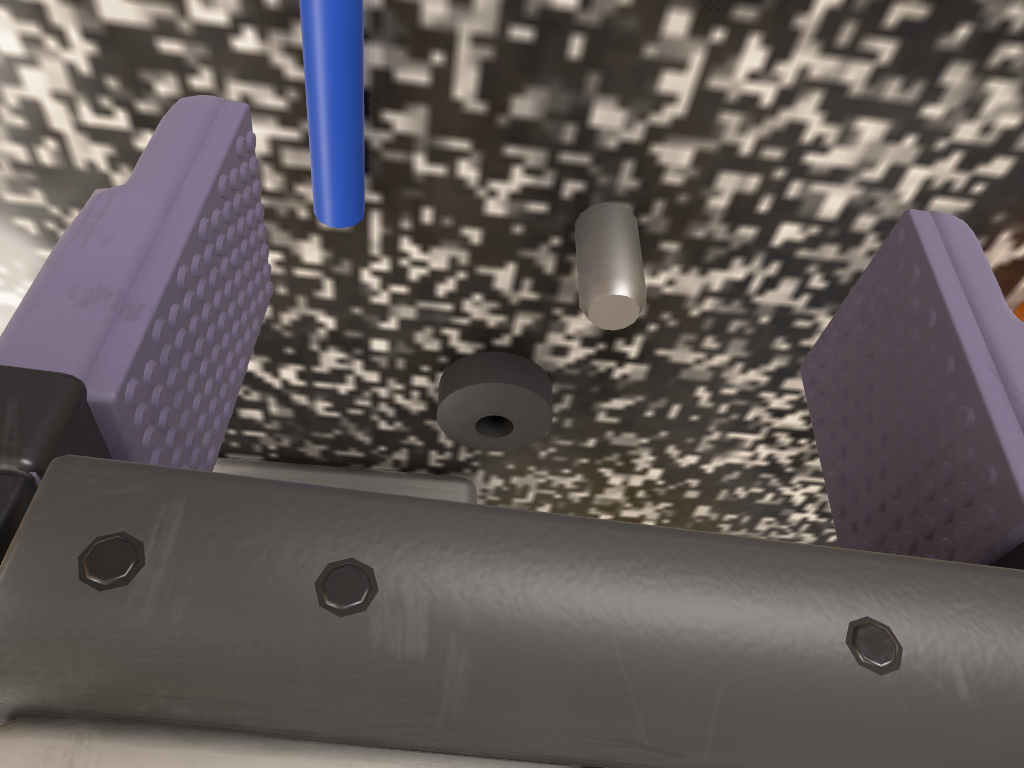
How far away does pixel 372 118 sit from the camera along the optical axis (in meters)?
0.181

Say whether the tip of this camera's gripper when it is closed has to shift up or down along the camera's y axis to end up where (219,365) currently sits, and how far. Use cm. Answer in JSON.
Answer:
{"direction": "down", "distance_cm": 1.9}

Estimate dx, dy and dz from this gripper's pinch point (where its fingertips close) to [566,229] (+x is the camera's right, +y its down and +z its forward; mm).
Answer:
(6, -18, 76)

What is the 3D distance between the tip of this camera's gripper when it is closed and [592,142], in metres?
0.067

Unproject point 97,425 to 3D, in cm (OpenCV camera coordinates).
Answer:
(-4.2, 0.4, 8.2)

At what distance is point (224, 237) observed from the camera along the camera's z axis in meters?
0.105

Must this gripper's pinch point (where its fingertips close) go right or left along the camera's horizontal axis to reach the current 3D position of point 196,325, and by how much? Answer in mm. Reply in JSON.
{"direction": "left", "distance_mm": 47}

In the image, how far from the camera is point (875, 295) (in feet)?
0.407

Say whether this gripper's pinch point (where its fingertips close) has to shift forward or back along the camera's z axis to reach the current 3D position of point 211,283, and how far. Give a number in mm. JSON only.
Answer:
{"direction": "back", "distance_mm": 26}

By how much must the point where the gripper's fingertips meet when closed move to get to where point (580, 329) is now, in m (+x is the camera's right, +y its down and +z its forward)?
(0.012, 0.005, 0.106)

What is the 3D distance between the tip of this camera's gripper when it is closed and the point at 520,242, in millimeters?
82

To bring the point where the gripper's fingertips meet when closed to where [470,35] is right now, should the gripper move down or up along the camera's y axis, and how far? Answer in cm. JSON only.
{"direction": "up", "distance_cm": 5.1}

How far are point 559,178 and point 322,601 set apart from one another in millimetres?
150

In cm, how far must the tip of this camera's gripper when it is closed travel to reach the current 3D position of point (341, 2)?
6.7

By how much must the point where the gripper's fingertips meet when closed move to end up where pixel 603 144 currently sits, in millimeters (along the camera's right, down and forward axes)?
(13, -34, 56)

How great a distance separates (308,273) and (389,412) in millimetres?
65

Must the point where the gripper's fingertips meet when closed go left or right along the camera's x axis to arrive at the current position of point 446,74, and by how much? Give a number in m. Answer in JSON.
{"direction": "left", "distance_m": 0.022}

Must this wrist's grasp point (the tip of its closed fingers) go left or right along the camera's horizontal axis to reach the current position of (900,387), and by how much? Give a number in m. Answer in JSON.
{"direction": "right", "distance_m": 0.046}

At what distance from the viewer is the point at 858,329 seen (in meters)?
0.128

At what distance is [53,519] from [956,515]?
0.097 meters
